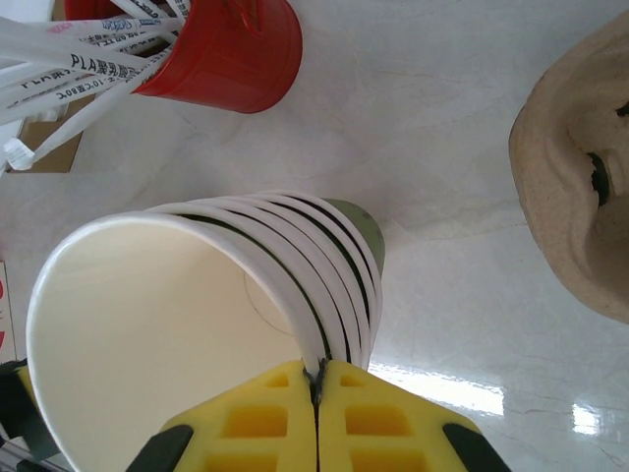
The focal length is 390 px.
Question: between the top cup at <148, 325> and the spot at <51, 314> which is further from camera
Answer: the top cup at <148, 325>

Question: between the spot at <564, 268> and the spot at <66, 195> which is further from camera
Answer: the spot at <66, 195>

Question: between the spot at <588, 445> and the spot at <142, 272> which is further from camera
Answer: the spot at <588, 445>

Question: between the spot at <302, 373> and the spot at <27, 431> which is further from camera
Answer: the spot at <27, 431>

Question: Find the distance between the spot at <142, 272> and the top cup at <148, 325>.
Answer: 2.3 cm

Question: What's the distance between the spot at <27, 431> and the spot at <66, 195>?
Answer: 27.2 cm

